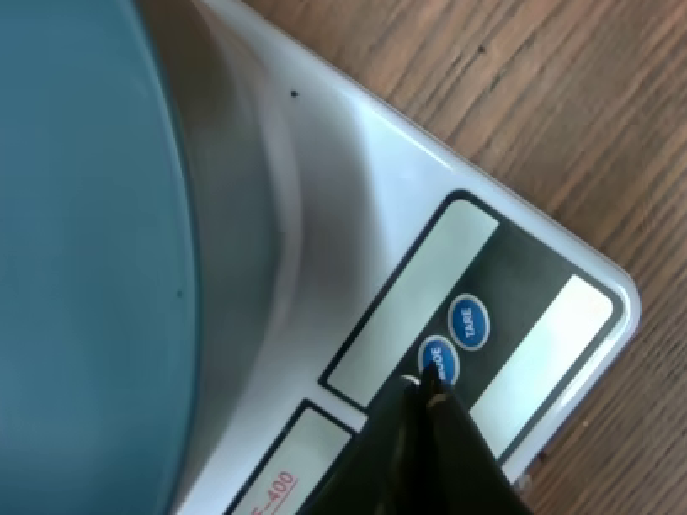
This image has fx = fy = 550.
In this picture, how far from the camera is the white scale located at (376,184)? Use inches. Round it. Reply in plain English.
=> The distance from the camera to the white scale located at (376,184) is 6 inches.
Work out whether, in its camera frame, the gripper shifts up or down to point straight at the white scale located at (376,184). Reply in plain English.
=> For pointing at the white scale located at (376,184), the required shift in the wrist image is up.
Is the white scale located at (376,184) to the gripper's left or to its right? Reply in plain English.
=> Measured against the claw, the white scale located at (376,184) lies left.
